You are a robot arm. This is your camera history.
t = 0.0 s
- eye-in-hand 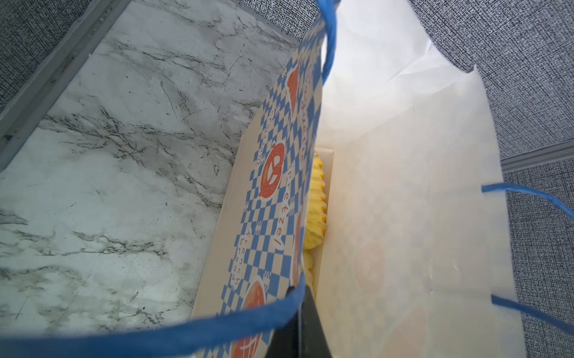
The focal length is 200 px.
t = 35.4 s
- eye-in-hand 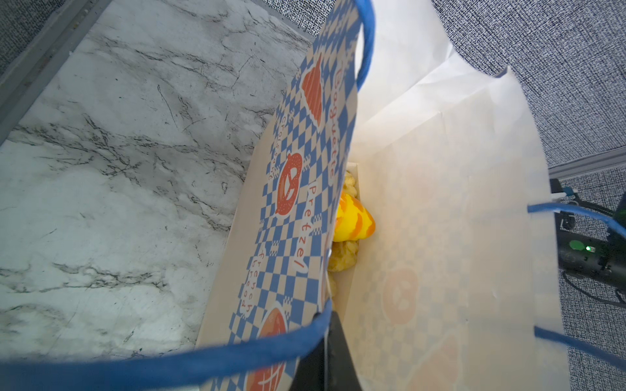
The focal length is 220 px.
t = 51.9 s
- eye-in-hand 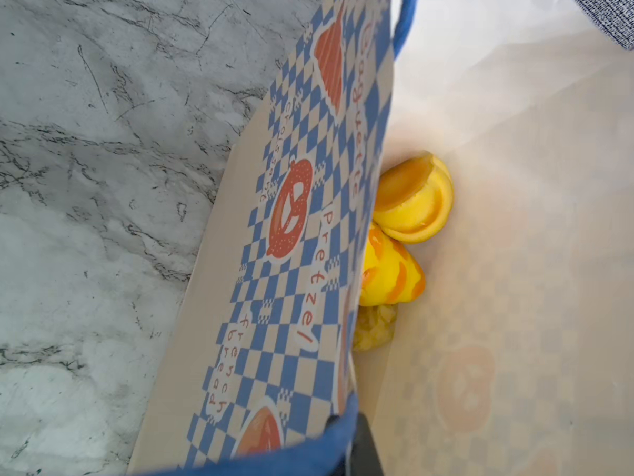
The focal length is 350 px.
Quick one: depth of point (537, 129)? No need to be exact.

197 millimetres

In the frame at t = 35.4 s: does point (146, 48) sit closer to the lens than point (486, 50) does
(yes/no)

Yes

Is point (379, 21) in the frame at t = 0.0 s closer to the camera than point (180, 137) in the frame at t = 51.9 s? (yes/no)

Yes

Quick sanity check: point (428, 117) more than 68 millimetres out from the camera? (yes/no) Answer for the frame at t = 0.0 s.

Yes

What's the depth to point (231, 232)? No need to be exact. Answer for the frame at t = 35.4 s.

289 millimetres

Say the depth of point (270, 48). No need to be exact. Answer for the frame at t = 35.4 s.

392 millimetres

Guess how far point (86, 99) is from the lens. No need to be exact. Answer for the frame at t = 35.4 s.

253 millimetres

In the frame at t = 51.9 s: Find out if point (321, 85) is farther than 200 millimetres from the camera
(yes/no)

No

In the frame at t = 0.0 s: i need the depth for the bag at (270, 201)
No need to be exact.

122 millimetres

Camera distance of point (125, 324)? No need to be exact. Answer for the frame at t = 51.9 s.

278 millimetres

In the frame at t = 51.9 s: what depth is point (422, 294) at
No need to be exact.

260 millimetres

